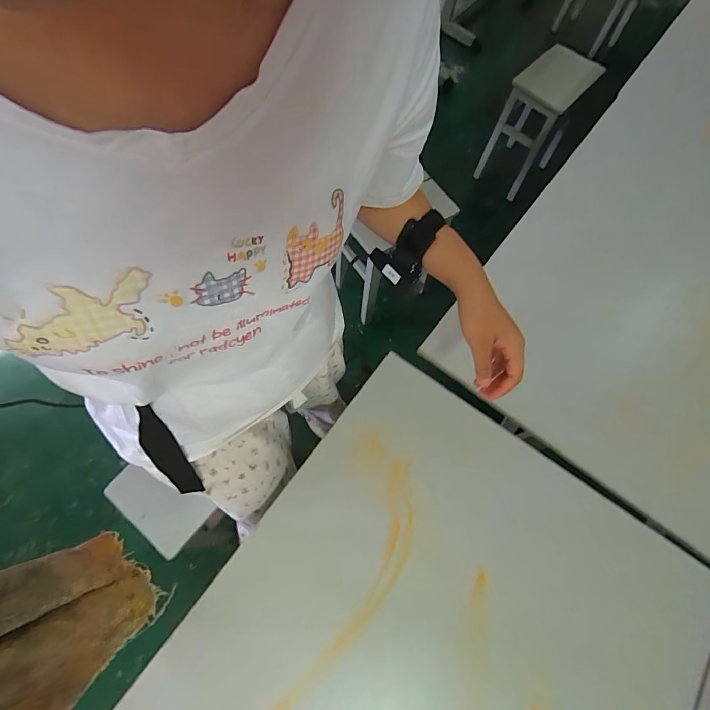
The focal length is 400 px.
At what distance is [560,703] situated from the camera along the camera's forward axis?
0.496 meters

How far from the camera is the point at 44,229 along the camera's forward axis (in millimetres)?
181

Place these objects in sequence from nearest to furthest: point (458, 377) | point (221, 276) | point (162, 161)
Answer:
point (162, 161)
point (221, 276)
point (458, 377)

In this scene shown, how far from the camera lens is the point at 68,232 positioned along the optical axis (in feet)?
0.614

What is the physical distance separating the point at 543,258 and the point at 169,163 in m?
1.872

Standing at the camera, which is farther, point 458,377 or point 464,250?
point 458,377

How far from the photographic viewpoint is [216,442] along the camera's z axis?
19.53 inches

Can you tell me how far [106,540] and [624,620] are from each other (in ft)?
2.217

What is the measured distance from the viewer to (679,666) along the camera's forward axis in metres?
0.492

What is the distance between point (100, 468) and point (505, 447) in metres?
1.278

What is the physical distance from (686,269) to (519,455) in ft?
2.931

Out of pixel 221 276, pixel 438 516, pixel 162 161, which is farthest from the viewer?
pixel 438 516

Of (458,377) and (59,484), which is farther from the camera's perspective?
(59,484)

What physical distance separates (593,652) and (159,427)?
60.2 cm

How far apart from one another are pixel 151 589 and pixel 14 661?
179 mm

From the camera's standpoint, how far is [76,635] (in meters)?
0.427

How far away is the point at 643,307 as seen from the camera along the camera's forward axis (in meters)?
1.243

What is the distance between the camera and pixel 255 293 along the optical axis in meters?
0.276

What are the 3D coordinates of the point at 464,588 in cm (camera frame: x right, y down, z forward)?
(15.3, 32.5, 55.0)

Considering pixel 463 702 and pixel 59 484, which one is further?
pixel 59 484

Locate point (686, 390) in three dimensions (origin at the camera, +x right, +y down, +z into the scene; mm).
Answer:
(758, 82, 904)

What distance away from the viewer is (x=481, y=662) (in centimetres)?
52.1

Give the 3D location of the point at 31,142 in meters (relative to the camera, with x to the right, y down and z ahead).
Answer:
(-0.129, -0.085, 0.158)
